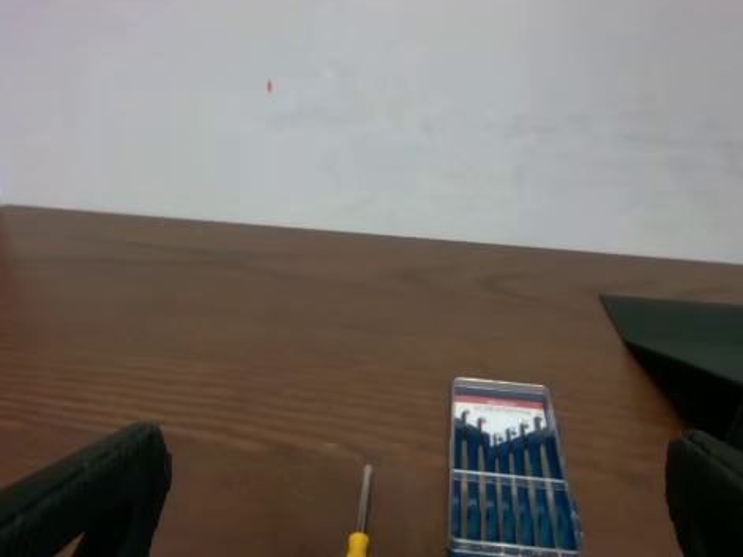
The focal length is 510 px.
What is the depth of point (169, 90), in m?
0.576
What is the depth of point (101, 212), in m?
0.655
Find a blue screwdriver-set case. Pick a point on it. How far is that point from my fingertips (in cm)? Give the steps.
Where the fingertips would meet: pixel (415, 455), depth: about 9.5 cm
Blue screwdriver-set case: pixel (513, 508), depth: about 28.1 cm
Ahead = object depth - fingertip depth = 28.1 - 9.5 = 18.6 cm
Right of the fingertips: about 5.2 cm
Down from the fingertips: about 9.6 cm
Total distance = sqrt(ahead^2 + right^2 + down^2) = sqrt(18.6^2 + 5.2^2 + 9.6^2) = 21.6 cm
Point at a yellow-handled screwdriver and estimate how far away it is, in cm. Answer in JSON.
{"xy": [358, 534], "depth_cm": 26.2}
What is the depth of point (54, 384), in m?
0.369
